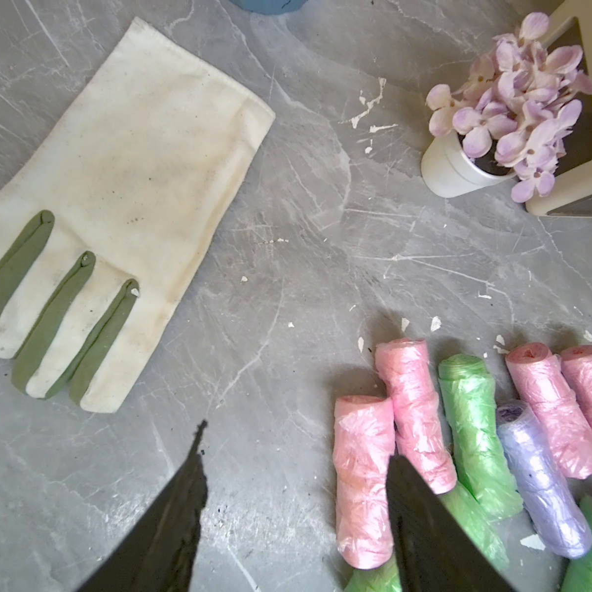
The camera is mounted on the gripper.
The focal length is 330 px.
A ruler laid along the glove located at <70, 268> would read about 24.4 cm.
